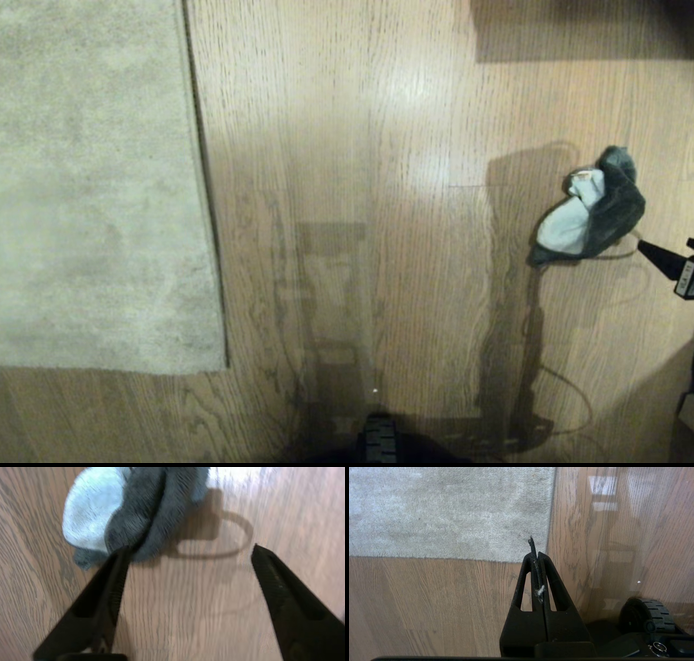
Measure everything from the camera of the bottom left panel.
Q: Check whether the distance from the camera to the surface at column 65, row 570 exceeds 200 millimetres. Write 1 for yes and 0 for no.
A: 1
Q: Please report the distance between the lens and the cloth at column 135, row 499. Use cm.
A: 15.7 centimetres
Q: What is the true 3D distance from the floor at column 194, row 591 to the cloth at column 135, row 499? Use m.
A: 0.164 metres
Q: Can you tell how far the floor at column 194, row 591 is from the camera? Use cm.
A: 28.5 centimetres
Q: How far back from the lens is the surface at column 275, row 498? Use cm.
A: 22.3 centimetres
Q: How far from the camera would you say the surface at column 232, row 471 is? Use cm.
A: 20.7 centimetres
